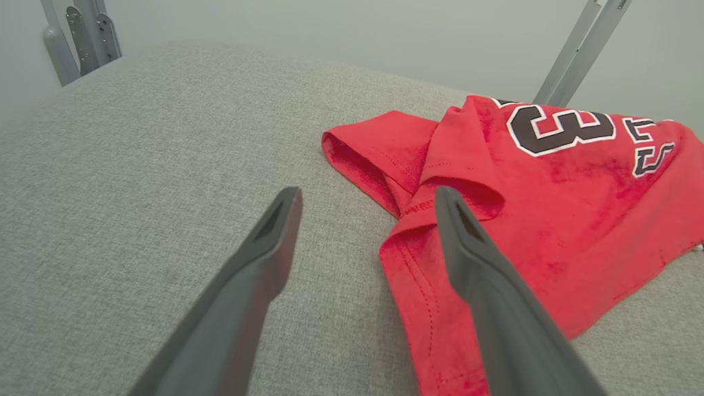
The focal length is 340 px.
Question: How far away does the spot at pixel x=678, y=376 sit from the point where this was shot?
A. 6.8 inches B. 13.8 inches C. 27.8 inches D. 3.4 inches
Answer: A

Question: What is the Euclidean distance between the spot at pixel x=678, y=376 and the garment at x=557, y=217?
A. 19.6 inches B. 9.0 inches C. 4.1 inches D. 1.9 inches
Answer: C

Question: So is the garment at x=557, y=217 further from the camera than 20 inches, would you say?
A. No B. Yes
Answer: A

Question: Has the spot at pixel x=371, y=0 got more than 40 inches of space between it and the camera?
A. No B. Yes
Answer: A

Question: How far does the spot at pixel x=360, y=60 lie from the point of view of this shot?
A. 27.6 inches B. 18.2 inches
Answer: A

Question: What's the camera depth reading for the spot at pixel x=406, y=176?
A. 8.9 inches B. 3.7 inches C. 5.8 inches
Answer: A

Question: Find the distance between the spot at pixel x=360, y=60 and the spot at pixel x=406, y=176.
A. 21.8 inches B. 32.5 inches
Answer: A

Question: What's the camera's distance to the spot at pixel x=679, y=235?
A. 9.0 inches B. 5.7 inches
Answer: A

